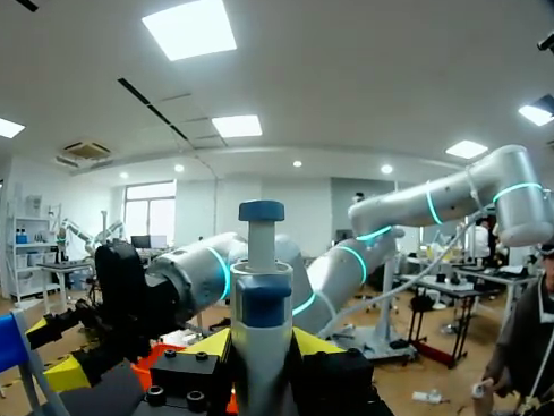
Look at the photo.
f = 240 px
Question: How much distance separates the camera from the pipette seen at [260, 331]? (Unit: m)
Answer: The pipette seen at [260, 331] sits about 0.086 meters away.

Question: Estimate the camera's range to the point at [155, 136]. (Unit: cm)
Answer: The point at [155, 136] sits about 320.5 centimeters away.

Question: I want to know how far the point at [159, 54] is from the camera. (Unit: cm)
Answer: I'd say 155.2 centimeters.

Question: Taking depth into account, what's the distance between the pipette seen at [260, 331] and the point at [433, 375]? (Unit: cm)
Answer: Best guess: 225.1 centimeters.

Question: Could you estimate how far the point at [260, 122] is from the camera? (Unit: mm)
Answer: The depth is 3111 millimeters.

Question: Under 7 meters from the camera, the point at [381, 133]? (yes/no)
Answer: Yes.

